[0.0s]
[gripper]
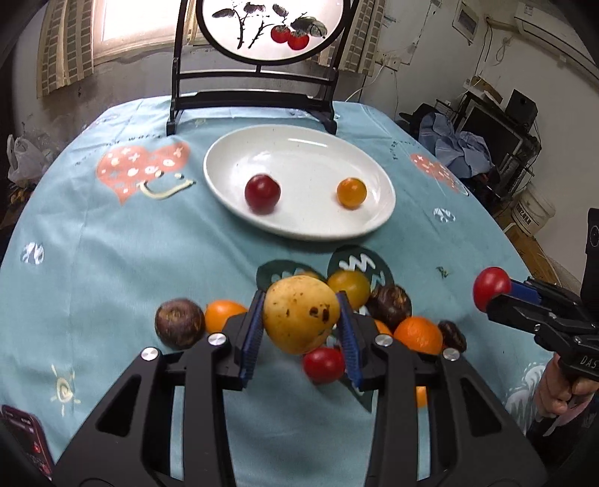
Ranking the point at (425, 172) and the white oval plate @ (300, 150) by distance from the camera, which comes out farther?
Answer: The point at (425, 172)
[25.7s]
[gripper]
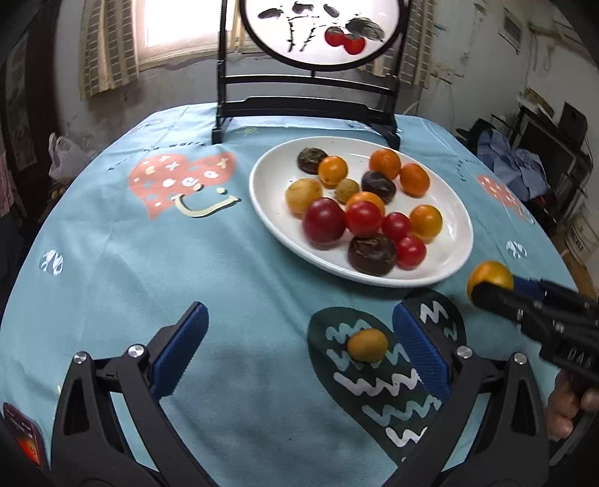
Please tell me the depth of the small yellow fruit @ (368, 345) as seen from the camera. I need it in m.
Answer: Approx. 0.135 meters
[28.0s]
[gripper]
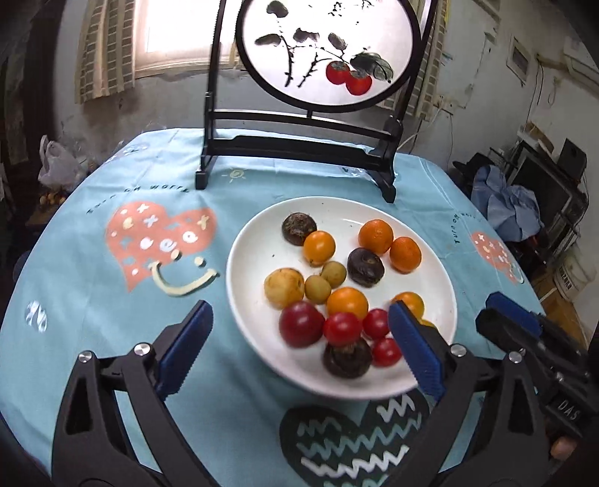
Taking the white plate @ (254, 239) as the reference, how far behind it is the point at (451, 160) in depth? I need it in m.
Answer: Approx. 0.848 meters
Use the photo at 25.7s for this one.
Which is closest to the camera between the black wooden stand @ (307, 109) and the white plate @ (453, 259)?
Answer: The white plate
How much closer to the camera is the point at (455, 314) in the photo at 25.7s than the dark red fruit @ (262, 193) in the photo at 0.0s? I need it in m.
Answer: 0.059 meters
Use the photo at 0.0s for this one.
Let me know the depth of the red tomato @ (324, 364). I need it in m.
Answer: Approx. 0.145 meters
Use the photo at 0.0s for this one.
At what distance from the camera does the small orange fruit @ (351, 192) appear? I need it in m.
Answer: Approx. 0.273 meters
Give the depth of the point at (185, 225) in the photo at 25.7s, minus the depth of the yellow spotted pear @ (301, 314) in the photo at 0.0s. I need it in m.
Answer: 0.116 meters
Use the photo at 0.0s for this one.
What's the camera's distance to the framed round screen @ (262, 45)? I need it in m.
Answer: Approx. 0.340 meters
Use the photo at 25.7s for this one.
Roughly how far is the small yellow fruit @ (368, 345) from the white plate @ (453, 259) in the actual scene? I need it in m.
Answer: Approx. 0.125 meters
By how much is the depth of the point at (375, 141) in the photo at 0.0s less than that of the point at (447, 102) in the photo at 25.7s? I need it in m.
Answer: 0.448 meters
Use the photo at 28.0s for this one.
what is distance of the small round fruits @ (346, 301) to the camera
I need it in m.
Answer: Approx. 0.192 meters
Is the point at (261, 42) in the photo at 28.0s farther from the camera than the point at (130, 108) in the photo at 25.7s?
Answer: Nope
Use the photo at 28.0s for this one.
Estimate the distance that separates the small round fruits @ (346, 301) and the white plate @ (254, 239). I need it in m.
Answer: Approx. 0.120 meters
